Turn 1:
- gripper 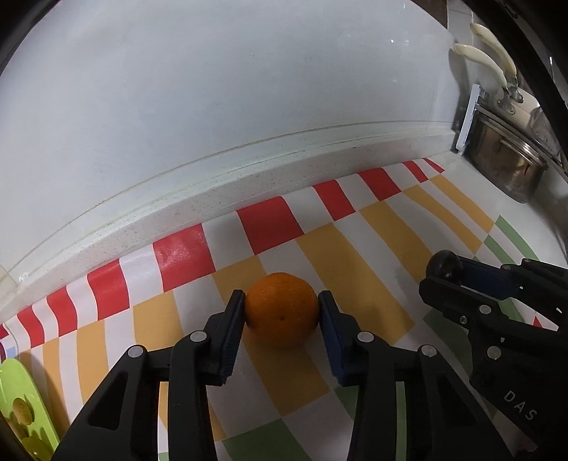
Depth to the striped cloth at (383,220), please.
Approximately 18.6 centimeters.
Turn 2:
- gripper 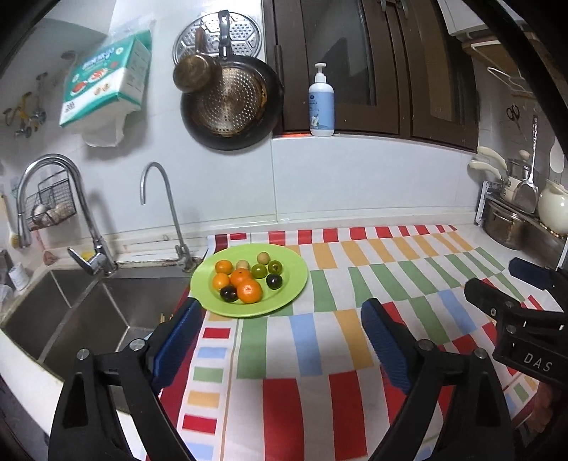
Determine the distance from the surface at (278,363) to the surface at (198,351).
My estimate is 11.4 centimeters.
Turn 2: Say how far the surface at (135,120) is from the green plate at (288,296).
Estimated: 54.2 centimeters.
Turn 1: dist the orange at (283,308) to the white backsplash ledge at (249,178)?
They're about 10.8 centimeters apart.
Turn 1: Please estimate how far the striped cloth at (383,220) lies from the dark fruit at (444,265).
Best guess: 9.0 centimeters.
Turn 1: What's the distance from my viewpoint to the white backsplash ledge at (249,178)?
Roughly 16.5 centimeters.
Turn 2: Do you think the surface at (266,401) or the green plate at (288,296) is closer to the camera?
The surface at (266,401) sits closer.
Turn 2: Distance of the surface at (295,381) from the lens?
Roughly 22.3 centimeters from the viewpoint.
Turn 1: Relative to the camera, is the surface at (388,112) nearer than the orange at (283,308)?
No
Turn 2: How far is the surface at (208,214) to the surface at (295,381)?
Looks like 43.7 centimeters.
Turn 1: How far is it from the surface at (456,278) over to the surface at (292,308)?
Estimated: 10.2 centimeters.
